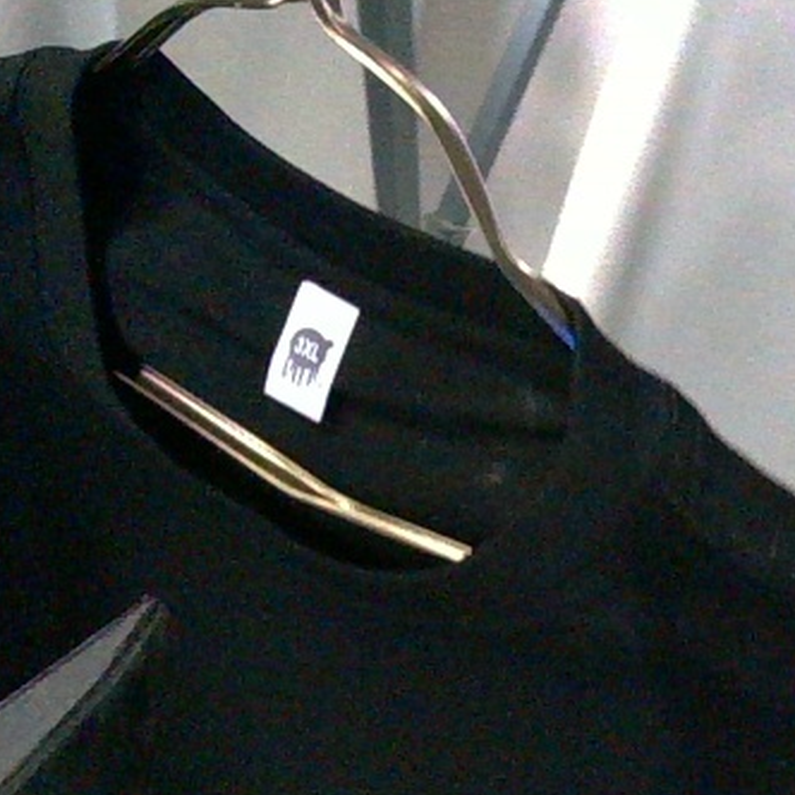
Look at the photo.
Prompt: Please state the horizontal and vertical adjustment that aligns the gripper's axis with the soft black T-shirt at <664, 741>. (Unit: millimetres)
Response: Right 38 mm; down 109 mm.

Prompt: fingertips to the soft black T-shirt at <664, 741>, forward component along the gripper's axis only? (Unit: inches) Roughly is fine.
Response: 4 in.

